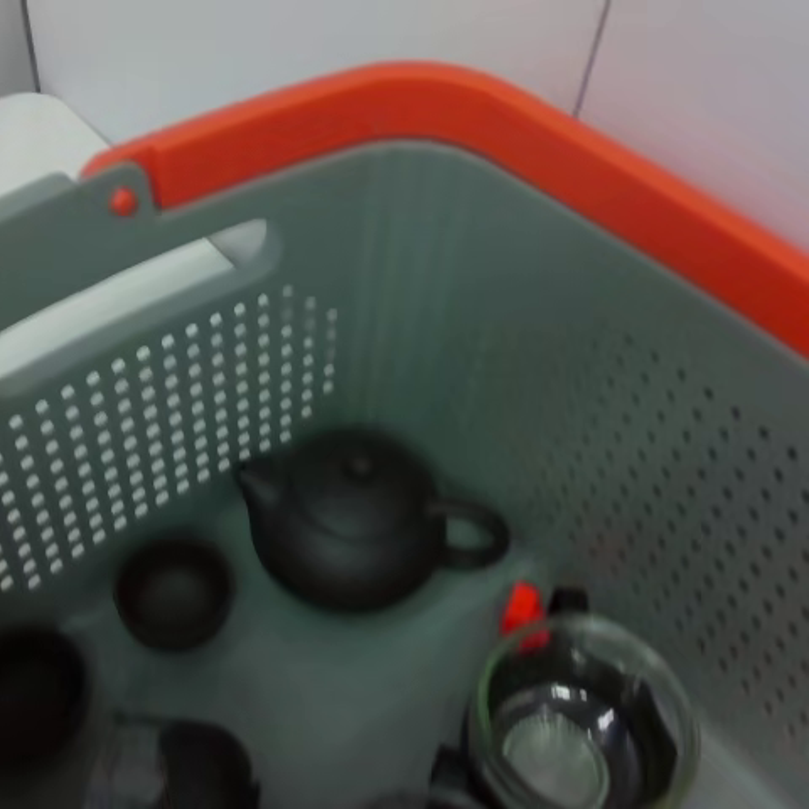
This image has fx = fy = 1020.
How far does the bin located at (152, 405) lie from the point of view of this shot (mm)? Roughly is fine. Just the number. 367
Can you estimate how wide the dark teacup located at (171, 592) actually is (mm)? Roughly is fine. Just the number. 44
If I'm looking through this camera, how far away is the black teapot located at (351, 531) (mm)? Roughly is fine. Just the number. 381
